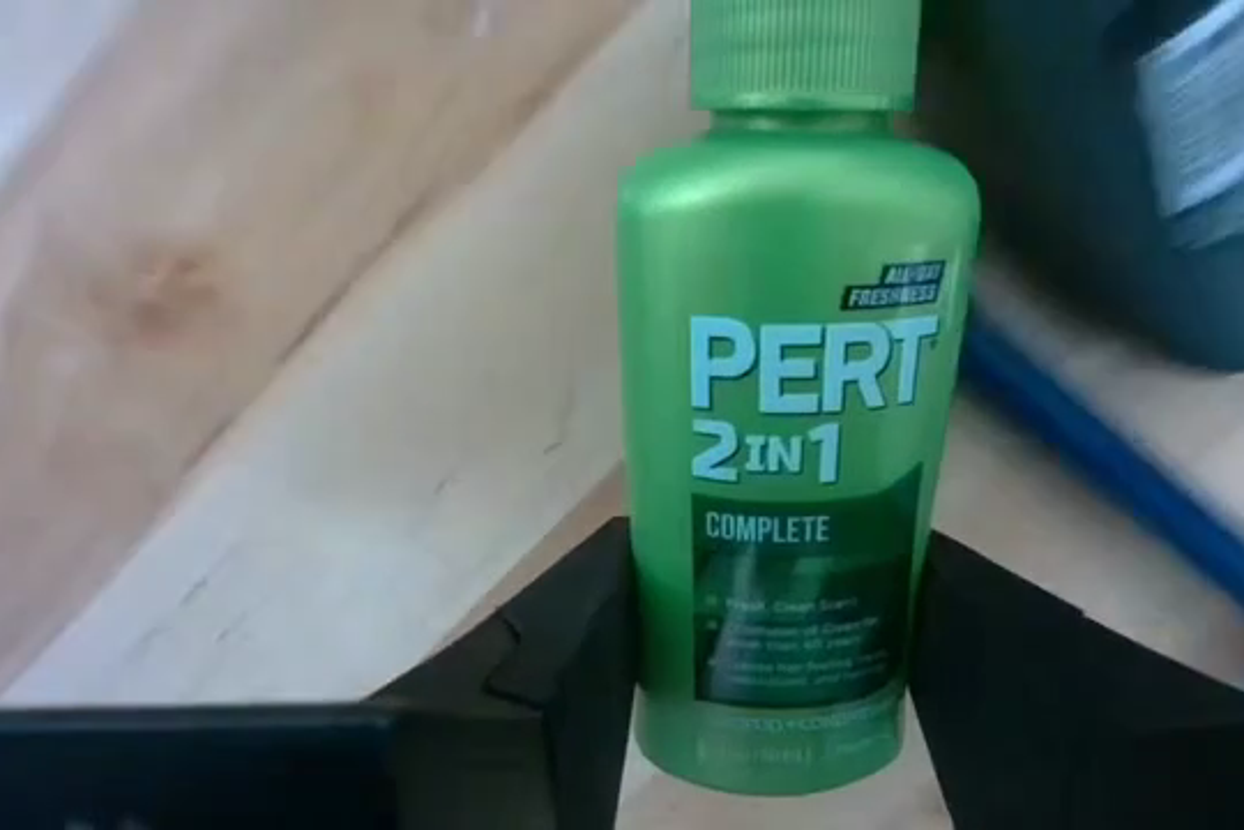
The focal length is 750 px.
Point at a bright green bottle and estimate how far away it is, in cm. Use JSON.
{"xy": [800, 220], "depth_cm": 6.9}
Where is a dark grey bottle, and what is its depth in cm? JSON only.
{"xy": [1123, 111], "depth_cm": 8.5}
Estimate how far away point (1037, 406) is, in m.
0.117
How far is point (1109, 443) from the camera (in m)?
0.120
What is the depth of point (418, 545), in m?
0.121
